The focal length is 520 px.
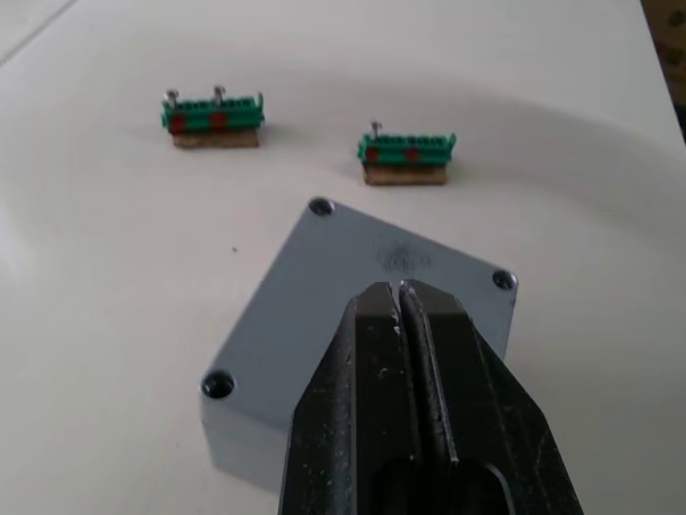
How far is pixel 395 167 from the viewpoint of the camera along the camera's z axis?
0.870ft

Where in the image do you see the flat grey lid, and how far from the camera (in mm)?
(315,294), 151 mm

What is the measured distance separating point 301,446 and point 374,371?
0.013 m

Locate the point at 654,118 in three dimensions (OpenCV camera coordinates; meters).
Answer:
(0.209, -0.093, 0.345)

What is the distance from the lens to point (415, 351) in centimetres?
7.4

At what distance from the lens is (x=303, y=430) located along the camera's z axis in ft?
0.206

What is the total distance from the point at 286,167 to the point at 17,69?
0.155m

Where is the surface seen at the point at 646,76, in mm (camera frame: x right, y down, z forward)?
(223, -133, 377)

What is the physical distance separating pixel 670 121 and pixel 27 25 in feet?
1.334

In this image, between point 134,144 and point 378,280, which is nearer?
point 378,280

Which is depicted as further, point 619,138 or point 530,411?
point 619,138

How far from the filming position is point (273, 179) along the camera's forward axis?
255 mm

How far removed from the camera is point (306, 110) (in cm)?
28.9

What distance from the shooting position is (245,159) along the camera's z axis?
26.0 cm

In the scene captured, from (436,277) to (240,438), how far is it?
7.4cm

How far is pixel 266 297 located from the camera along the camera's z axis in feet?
0.483

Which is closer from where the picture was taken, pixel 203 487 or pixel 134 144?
pixel 203 487

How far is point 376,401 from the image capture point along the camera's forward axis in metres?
0.063
